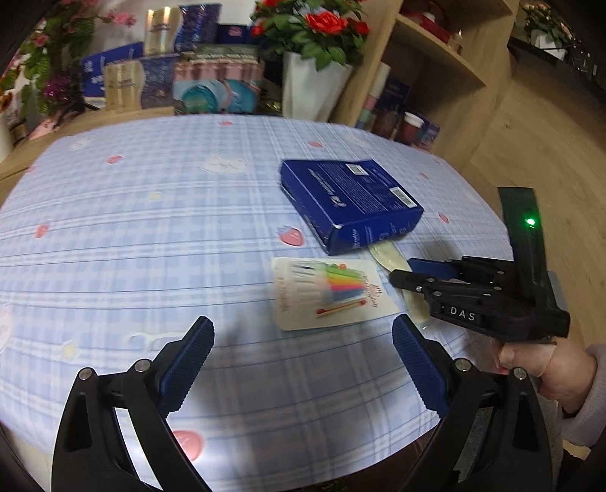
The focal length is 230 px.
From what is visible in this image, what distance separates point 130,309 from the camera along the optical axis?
145 mm

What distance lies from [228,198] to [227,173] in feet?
0.17

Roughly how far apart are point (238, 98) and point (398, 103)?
67.3 cm

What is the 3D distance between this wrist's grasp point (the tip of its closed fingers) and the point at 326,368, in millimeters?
64

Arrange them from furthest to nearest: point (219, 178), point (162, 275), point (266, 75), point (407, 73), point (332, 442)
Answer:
point (407, 73) > point (266, 75) > point (219, 178) > point (162, 275) > point (332, 442)

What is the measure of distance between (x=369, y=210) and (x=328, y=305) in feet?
0.35

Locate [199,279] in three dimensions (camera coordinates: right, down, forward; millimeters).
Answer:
(-86, 23, 182)

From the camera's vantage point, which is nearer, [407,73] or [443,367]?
[443,367]

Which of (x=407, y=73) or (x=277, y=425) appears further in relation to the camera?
(x=407, y=73)

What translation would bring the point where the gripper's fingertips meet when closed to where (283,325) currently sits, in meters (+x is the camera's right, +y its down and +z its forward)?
(-0.014, 0.023, 0.044)

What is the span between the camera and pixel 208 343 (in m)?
0.10

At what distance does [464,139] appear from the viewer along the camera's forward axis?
23.67 inches

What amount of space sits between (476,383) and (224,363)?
15.0 centimetres

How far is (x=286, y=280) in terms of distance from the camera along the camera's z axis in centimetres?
20.2

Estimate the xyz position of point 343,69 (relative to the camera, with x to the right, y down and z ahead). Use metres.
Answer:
(0.098, -0.425, 0.417)

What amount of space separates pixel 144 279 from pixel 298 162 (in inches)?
8.01

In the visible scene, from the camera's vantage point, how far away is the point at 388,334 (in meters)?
0.19

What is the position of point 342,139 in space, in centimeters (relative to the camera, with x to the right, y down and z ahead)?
(9.0, -24.7, 46.7)

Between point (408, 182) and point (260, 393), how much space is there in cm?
43.2

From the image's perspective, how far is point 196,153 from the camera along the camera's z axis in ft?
0.99

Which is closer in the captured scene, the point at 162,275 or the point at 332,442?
the point at 332,442

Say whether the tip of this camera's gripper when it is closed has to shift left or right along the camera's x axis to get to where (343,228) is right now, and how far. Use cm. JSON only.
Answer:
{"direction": "right", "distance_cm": 3.7}

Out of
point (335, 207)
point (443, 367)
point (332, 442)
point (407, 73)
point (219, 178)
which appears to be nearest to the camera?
point (443, 367)

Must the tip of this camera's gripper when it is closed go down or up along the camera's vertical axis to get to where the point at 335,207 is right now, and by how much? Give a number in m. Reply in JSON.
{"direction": "up", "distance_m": 0.077}

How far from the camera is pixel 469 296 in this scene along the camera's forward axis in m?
0.14

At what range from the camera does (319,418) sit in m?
0.13

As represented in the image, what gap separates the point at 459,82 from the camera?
0.51 m
